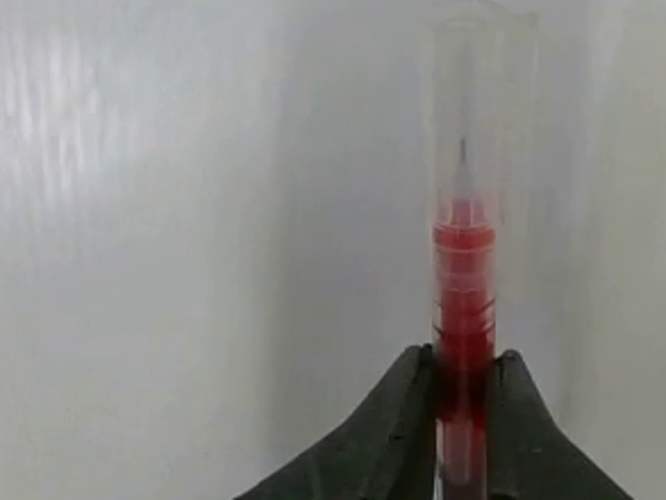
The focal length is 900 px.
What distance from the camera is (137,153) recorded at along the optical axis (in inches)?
7.92

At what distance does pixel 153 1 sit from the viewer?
0.19 m

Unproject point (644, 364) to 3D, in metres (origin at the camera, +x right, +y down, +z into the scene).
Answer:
(0.075, 0.028, 0.206)

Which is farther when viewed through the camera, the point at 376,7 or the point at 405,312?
the point at 405,312

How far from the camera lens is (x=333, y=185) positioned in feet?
0.65

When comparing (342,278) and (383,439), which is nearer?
(383,439)

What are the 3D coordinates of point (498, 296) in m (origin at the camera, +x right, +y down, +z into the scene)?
(0.038, 0.011, 0.204)

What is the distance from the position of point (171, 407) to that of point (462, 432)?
13.9cm

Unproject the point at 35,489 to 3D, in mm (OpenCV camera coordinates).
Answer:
(-76, 63, 249)

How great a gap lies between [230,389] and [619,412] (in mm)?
96

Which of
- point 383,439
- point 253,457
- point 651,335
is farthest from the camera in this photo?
point 253,457

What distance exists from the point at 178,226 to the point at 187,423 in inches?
2.16

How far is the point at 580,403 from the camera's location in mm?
213

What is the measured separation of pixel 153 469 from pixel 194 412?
0.02 meters

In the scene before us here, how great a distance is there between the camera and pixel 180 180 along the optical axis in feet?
0.66

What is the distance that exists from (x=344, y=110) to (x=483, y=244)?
0.213ft

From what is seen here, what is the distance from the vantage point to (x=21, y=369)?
232 mm

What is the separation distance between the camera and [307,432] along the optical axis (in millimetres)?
228

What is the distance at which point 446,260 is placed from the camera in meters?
0.14

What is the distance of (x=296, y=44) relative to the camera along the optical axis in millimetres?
185

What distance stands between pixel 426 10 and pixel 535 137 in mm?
34

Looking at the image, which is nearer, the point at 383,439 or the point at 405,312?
the point at 383,439

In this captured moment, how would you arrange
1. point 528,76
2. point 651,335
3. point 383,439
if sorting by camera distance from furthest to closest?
1. point 651,335
2. point 528,76
3. point 383,439
